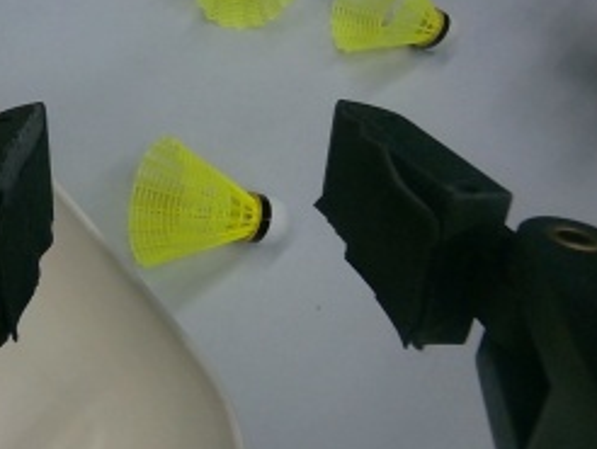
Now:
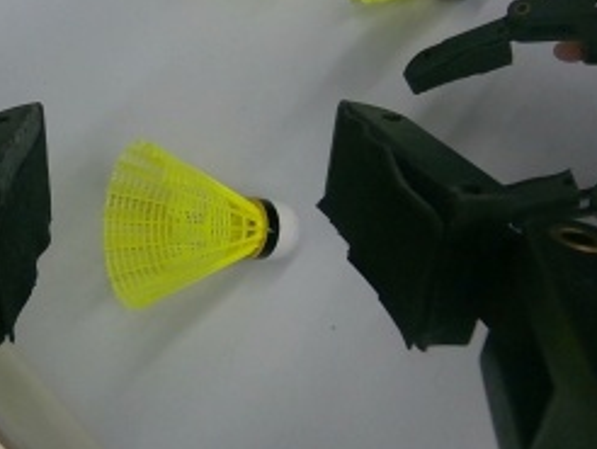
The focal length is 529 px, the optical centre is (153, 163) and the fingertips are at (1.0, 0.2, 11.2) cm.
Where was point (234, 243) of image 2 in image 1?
[232, 226]
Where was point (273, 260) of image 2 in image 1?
[265, 245]
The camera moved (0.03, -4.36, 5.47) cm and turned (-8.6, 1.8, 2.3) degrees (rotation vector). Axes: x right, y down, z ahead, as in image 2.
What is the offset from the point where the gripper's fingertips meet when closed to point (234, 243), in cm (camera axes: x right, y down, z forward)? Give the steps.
In image 1: (232, 226)
Lens distortion: small
Without the rotation = (232, 226) rotated by (8.6, -1.8, -2.3) degrees = (215, 143)
Shift in y = 143 − 243 = -100 px
Pixels from centre = 143 − 163 = -20 px
Depth = (focal length × move down − pixels from centre × move ahead) / shift = (529 × (-4.36) − (-20) × 5.47) / (-100) = (-2306.44 − (-109.4)) / (-100) = -2197.04 / (-100) = 22.0 cm
Right of the camera = (x − centre x) × depth / focal length = (234 − 153) × 22.0 / 529 = 3.4 cm
Down from the camera = (y − centre y) × depth / focal length = (243 − 163) × 22.0 / 529 = 3.3 cm
Offset = (right, down, depth) − fingertips = (3.4, 3.3, 22.0) − (1.0, 0.2, 11.2) = (2.4, 3.1, 10.8) cm
Is that point where the fingertips would close? no
